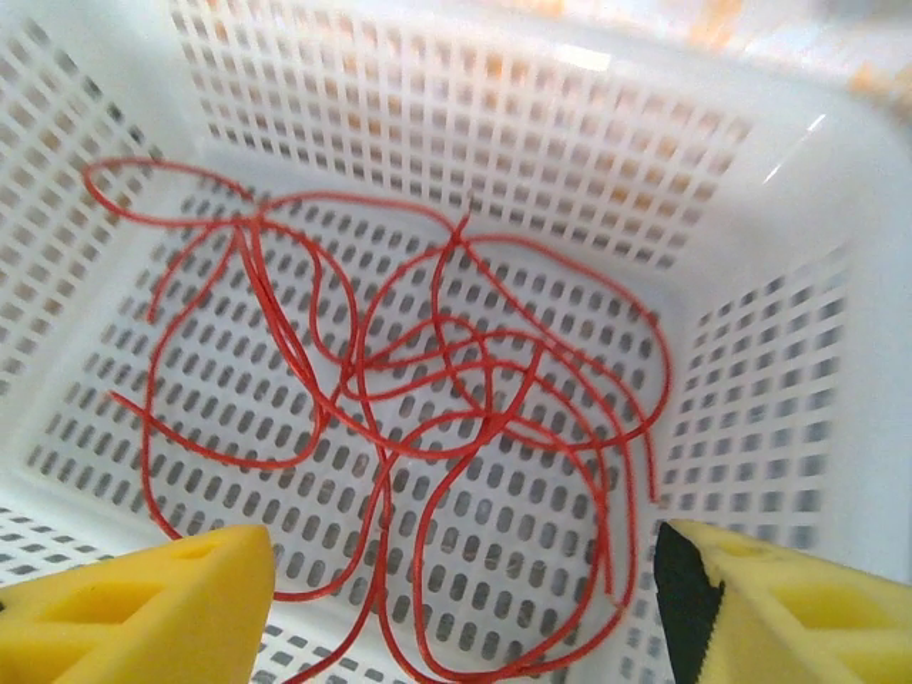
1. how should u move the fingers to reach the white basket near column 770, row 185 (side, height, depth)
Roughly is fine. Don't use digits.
right by one hundred sixteen millimetres, up by thirty-five millimetres, forward by one hundred forty-three millimetres
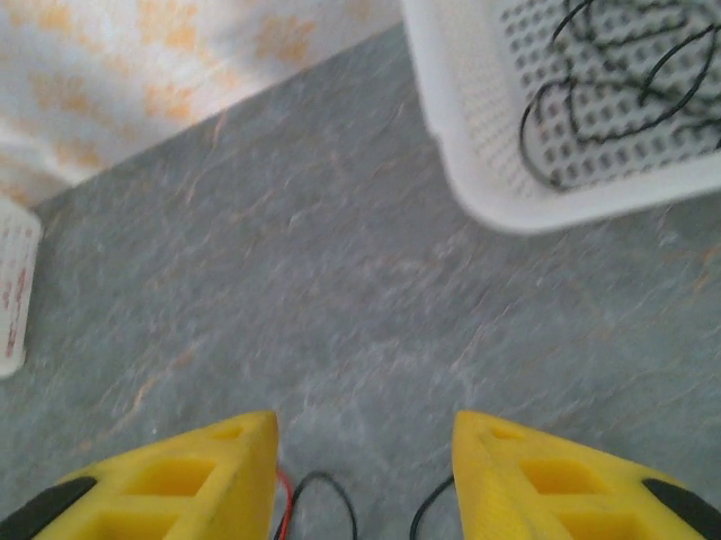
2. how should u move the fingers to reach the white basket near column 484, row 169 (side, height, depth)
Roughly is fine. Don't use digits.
right by fifty-five millimetres, up by twenty-four millimetres, forward by one hundred thirty-six millimetres
